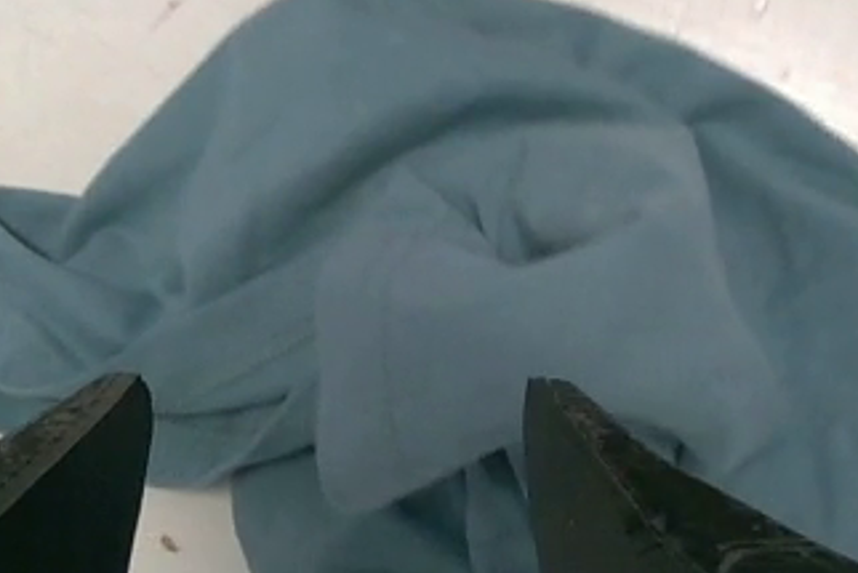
Advance the TCP 14 cm along its approach direction: would it remain short of the blue cloth @ x=427, y=193? (yes/no)
No.

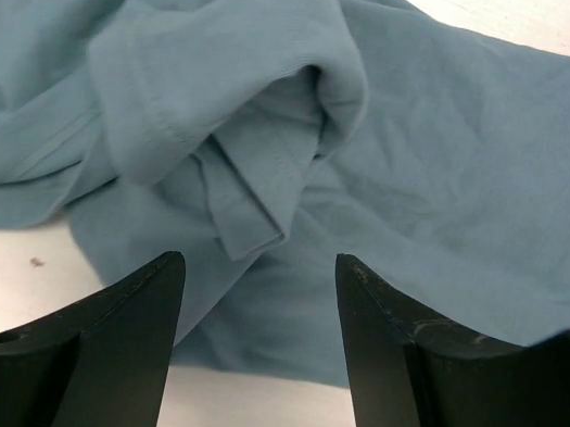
Advance the TCP 10 cm along its approach direction: would it remain short of the blue cloth @ x=253, y=113? (yes/no)
No.

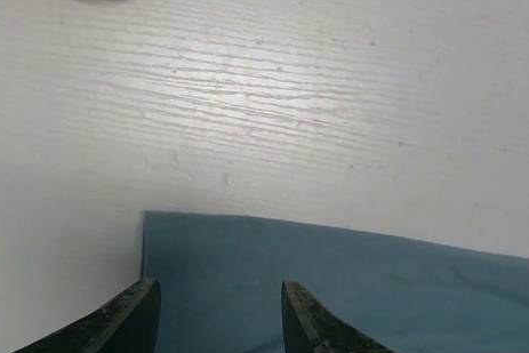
Advance the TCP 9.8 cm along its approach direction: would it remain short of the blue cloth @ x=442, y=305? (yes/no)
No.

